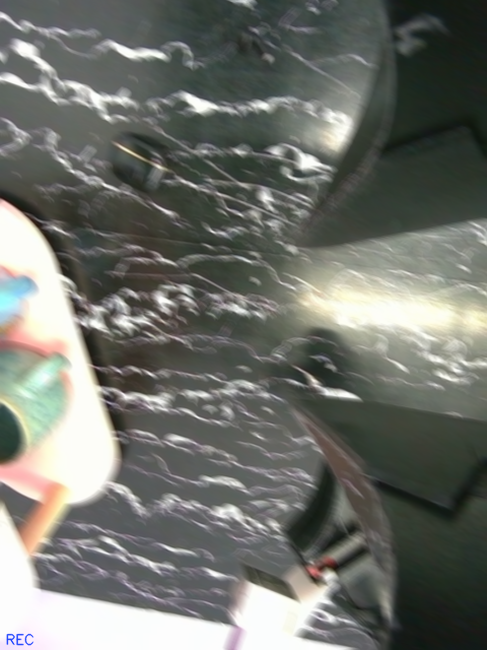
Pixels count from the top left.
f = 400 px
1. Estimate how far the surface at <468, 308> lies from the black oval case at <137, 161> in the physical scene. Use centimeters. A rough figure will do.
Around 35 centimetres
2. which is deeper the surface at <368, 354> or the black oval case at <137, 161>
The surface at <368, 354>
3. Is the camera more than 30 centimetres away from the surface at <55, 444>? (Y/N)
Y
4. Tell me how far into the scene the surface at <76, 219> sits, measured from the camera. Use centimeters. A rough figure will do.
Around 40 centimetres
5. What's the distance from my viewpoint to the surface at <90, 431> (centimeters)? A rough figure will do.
Around 47 centimetres
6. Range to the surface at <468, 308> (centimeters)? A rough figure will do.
Around 39 centimetres
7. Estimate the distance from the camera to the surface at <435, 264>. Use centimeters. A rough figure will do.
Around 38 centimetres
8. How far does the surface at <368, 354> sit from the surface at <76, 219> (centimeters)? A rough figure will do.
Around 33 centimetres
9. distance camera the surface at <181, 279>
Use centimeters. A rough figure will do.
Around 42 centimetres
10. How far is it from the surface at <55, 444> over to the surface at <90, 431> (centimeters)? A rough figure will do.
Around 5 centimetres
